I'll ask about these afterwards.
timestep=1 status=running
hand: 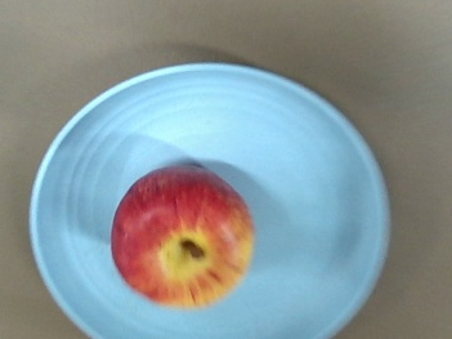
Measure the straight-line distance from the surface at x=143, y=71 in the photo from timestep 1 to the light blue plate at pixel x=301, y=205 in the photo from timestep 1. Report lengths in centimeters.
~11.8 centimeters
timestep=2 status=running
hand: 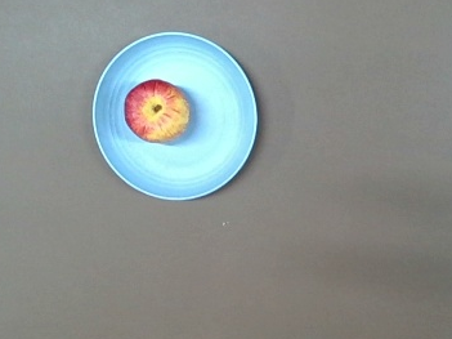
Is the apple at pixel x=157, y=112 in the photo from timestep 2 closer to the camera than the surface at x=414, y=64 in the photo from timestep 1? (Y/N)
N
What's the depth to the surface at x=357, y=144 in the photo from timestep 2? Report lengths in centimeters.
~61.3 centimeters
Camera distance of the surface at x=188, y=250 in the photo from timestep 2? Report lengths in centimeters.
~65.6 centimeters
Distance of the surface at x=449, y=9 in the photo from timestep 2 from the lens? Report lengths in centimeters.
~58.2 centimeters
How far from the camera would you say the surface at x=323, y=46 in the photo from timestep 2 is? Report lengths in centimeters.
~60.6 centimeters
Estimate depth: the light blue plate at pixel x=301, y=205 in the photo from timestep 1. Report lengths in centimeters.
~29.6 centimeters
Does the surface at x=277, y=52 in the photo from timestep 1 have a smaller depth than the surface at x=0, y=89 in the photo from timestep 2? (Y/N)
Y
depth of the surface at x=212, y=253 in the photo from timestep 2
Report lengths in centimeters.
~65.2 centimeters
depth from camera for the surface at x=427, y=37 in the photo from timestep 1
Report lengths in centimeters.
~26.8 centimeters
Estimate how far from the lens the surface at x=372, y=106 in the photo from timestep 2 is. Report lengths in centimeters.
~60.5 centimeters
